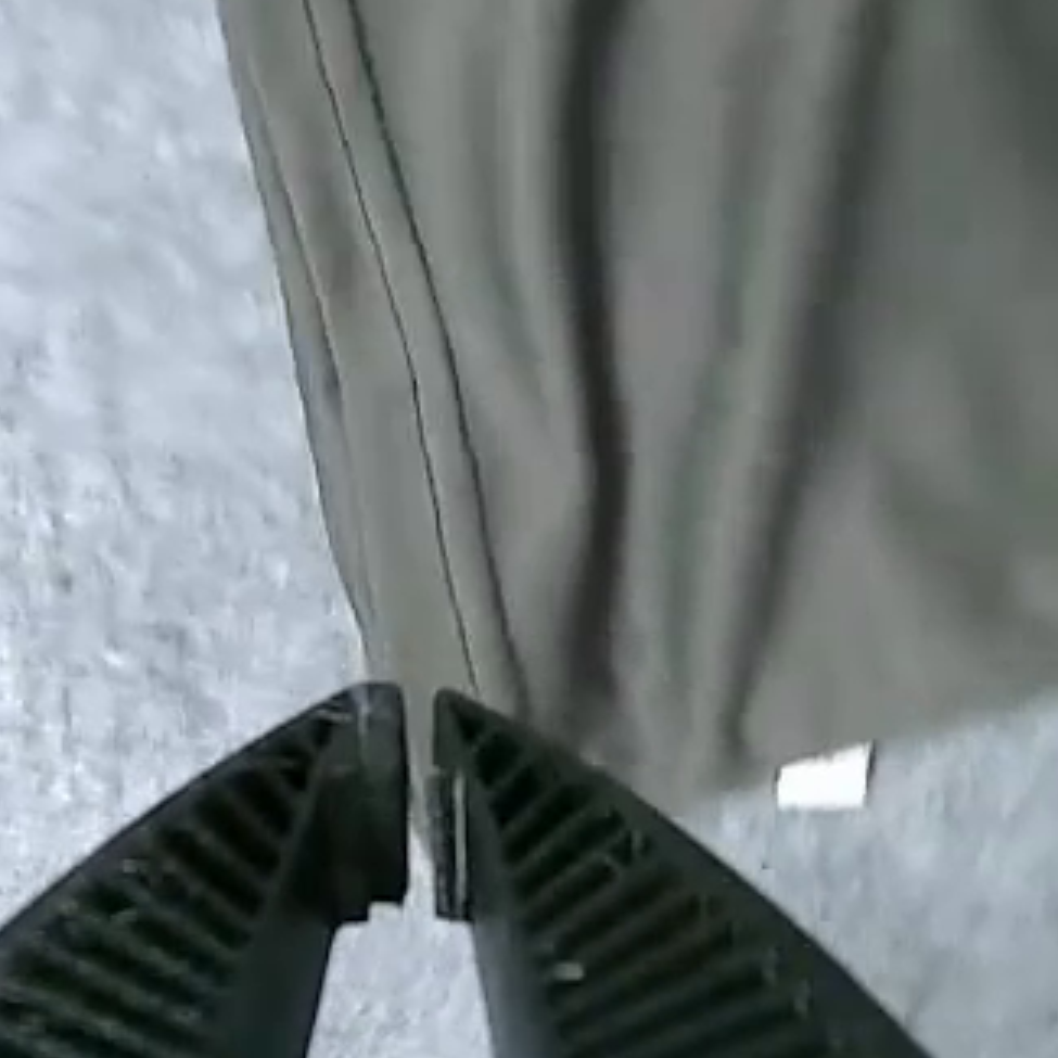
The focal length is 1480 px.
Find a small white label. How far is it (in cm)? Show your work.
Location: (825, 773)
Edges: (776, 778), (867, 778)
Size in the image = 867 − 776 = 91 px
True size ≈ 1.5 cm
Depth = focal length × true size ÷ size in the image = 1480 × 1.5 ÷ 91 = 24.4 cm
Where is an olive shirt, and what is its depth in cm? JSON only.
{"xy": [926, 213], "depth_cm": 22.7}
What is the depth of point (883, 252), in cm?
22.8
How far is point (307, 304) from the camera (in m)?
0.235
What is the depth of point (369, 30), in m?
0.226
